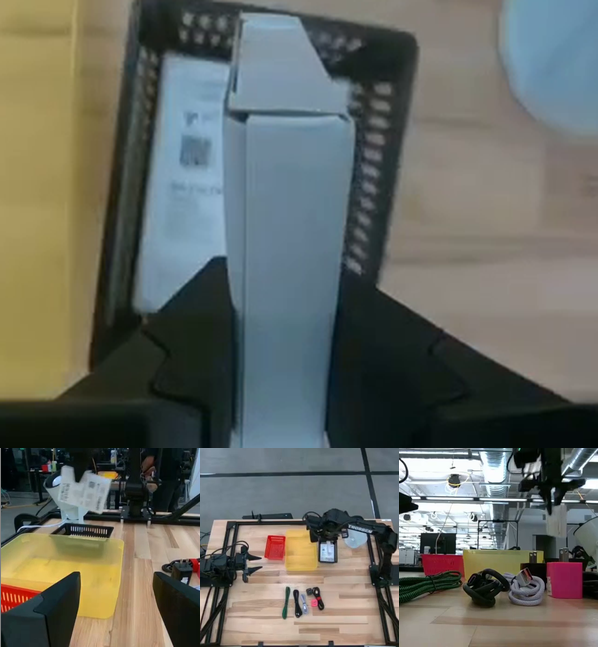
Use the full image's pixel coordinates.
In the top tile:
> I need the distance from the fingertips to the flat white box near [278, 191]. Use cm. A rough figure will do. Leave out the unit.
4
